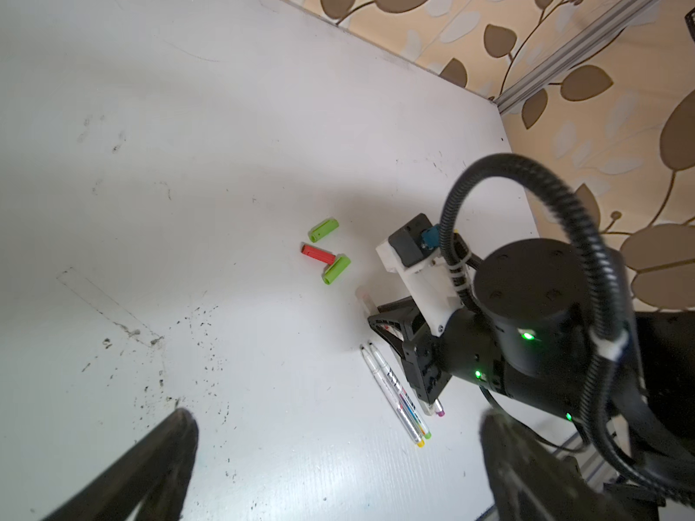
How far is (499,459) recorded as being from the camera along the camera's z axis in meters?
0.086

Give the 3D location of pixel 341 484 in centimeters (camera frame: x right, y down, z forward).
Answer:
(-0.6, 20.4, 28.3)

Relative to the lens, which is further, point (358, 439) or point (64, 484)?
point (358, 439)

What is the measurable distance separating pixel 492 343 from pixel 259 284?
8.51 inches

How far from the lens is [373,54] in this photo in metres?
0.515

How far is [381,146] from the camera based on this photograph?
454 mm

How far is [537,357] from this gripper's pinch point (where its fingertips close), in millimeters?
140

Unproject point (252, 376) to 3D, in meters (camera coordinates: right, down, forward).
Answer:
(-0.088, 0.100, 0.265)

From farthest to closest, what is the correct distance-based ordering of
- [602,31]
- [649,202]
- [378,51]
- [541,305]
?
[602,31]
[649,202]
[378,51]
[541,305]

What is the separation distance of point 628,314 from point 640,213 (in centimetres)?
62.7

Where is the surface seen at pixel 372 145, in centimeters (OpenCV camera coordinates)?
(3.7, -16.4, 44.4)

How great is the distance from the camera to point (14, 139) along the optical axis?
218mm

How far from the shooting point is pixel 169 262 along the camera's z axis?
253mm

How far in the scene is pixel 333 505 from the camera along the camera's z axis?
0.898ft

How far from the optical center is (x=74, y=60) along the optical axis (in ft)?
0.837

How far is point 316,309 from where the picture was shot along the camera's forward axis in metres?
0.318

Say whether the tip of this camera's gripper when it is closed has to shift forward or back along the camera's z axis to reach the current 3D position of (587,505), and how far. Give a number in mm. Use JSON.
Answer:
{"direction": "back", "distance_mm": 34}

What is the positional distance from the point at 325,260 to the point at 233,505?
0.223m

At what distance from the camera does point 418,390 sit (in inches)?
10.71

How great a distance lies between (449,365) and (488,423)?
0.593 ft

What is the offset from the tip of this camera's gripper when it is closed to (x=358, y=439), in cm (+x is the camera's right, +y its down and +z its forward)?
(1.3, 12.5, 20.9)

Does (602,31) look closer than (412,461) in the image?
No

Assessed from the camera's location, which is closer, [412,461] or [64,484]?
[64,484]

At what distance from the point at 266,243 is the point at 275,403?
149 millimetres

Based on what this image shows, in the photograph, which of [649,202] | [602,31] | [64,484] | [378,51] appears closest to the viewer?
[64,484]

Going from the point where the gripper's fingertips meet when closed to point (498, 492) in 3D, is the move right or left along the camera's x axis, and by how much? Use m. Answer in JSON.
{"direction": "right", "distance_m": 0.047}

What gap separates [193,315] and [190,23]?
0.317 metres
